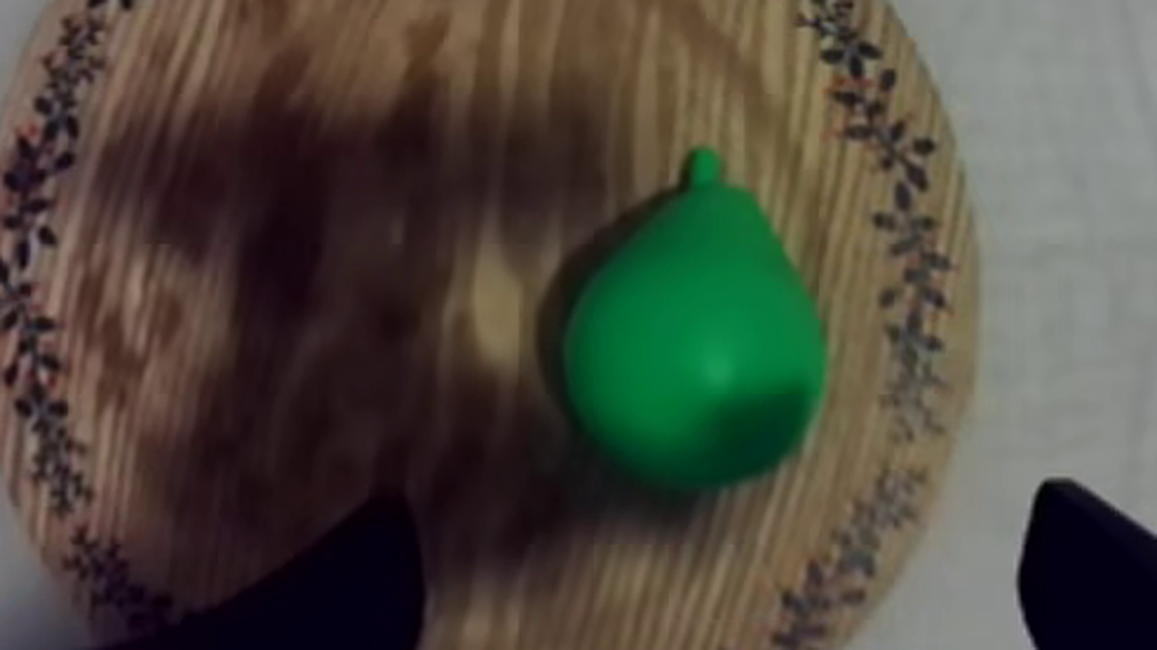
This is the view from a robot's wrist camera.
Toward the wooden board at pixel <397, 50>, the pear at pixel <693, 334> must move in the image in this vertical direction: up.
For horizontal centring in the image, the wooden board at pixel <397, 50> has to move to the right.
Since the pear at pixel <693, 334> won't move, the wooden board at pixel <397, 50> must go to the right in the image to meet it.
